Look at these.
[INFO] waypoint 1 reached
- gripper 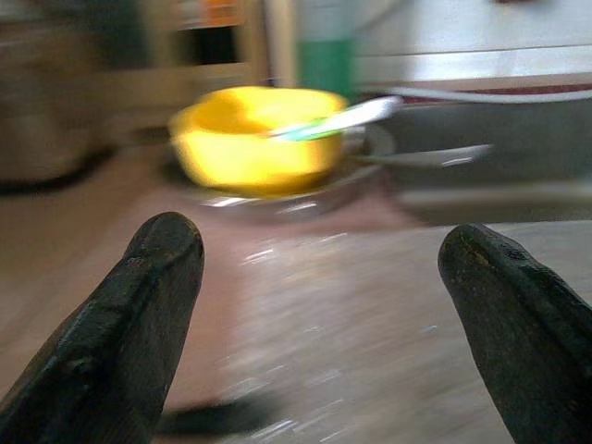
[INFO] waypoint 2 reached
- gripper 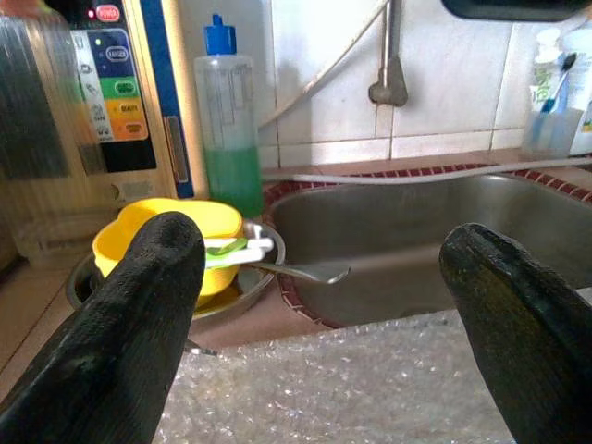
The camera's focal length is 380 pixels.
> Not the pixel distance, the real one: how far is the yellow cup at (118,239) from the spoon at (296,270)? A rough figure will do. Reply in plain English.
The distance from the yellow cup at (118,239) to the spoon at (296,270) is 14 centimetres.
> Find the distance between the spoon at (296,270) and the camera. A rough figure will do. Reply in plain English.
In camera coordinates, the spoon at (296,270) has a depth of 26 centimetres.
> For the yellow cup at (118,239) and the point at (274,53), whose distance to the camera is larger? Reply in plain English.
Of the pair the yellow cup at (118,239) and the point at (274,53), the one farther out is the point at (274,53).
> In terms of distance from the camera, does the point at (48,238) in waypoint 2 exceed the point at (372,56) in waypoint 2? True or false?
false
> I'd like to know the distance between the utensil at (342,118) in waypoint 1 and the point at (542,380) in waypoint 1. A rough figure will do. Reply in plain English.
The point at (542,380) in waypoint 1 lies at a distance from the utensil at (342,118) in waypoint 1 of about 14 centimetres.
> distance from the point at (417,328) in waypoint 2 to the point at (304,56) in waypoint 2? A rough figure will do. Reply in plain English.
In the real scene, the point at (417,328) in waypoint 2 and the point at (304,56) in waypoint 2 are separated by 44 centimetres, point to point.
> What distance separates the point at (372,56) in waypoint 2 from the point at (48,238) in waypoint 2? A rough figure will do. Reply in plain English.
A string stretched from the point at (372,56) in waypoint 2 to the point at (48,238) in waypoint 2 would measure 49 centimetres.
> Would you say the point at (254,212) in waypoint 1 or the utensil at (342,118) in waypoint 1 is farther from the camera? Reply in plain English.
Given the point at (254,212) in waypoint 1 and the utensil at (342,118) in waypoint 1, the farther one from the lens is the point at (254,212) in waypoint 1.
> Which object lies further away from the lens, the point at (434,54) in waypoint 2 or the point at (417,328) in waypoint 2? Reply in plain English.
Seen from the camera, of the point at (434,54) in waypoint 2 and the point at (417,328) in waypoint 2 the further one is the point at (434,54) in waypoint 2.
